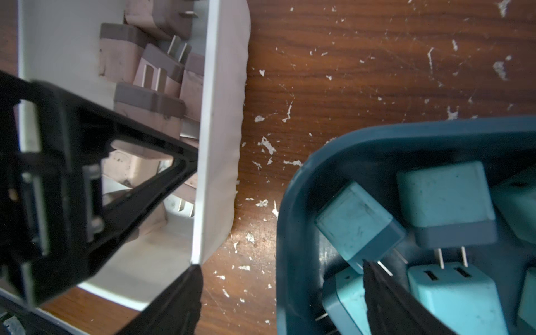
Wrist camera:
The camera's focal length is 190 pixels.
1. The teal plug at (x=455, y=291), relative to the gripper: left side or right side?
right
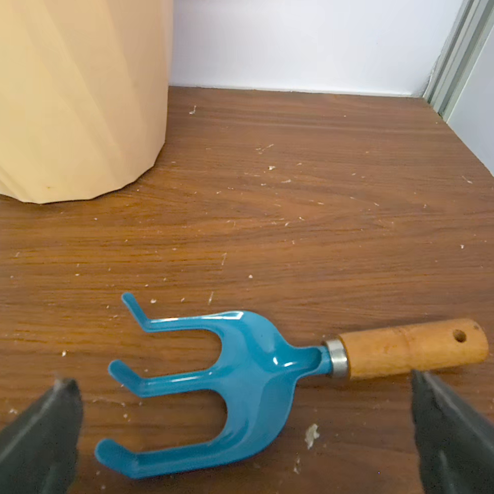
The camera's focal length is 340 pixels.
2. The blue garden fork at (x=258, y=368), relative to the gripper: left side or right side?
right
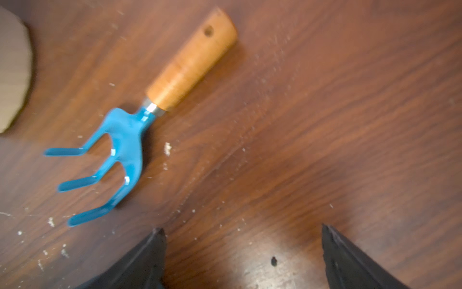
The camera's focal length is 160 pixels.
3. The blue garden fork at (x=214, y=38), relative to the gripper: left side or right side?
left
